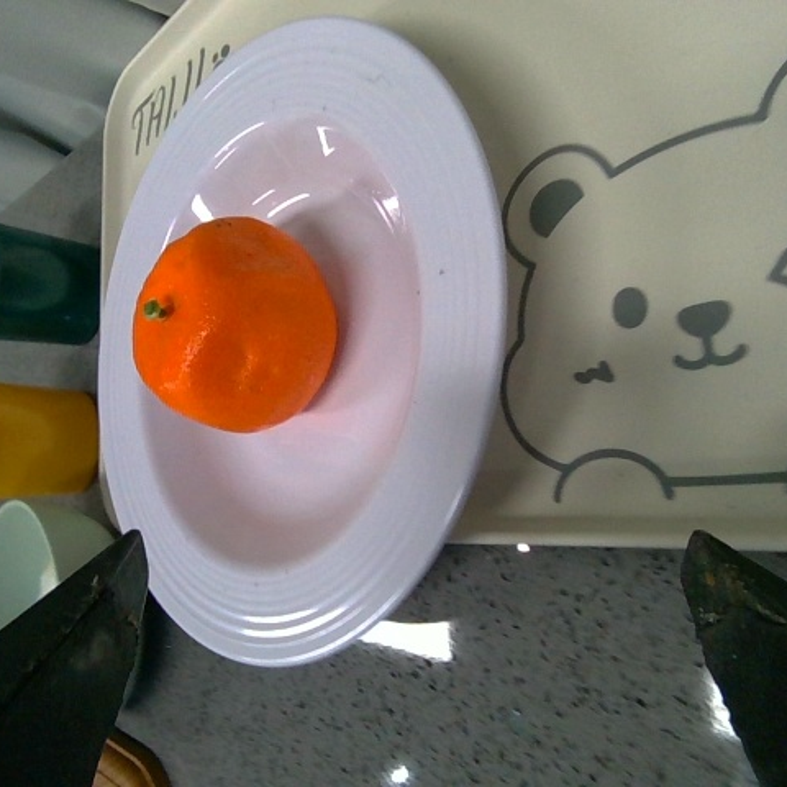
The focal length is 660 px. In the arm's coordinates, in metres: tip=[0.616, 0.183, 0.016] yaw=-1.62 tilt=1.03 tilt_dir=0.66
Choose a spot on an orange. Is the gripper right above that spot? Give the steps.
Orange: at (235, 312)
Spot straight below the gripper: (637, 541)
Offset right in the picture ≈ -0.097 m
Offset up in the picture ≈ 0.068 m
Picture right, in the arm's axes = (cos(yaw), sin(yaw)) = (cos(-1.62), sin(-1.62)) = (-0.049, -0.999)
Picture up, in the arm's axes = (-sin(yaw), cos(yaw)) = (0.999, -0.049)
Move = offset right × picture right + offset up × picture up = -0.097 × (-0.049, -0.999) + 0.068 × (0.999, -0.049) = (0.073, 0.094) m
Target = tip + move = (0.616, 0.183) + (0.073, 0.094) = (0.689, 0.277) m
Distance to move = √(0.073² + 0.094²) = 0.119 m
Lined up (within 0.02 m)? 0.119 ≥ 0.02, so no
